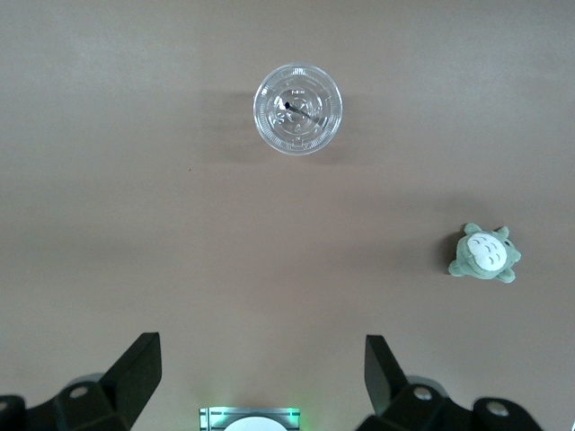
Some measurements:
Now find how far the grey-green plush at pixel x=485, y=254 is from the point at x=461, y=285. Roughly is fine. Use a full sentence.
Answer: The segment joining the point at x=461, y=285 and the grey-green plush at pixel x=485, y=254 has a length of 11cm.
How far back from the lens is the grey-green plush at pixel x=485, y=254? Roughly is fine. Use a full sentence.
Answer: From the viewpoint of this photo, the grey-green plush at pixel x=485, y=254 is 53cm away.
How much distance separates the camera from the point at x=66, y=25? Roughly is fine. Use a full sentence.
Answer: Seen from the camera, the point at x=66, y=25 lies at a depth of 48cm.
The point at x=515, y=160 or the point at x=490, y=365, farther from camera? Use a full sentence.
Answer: Depth comparison of the point at x=515, y=160 and the point at x=490, y=365: the farther is the point at x=490, y=365.
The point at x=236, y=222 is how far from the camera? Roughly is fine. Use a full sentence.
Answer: The camera depth at the point at x=236, y=222 is 57cm.
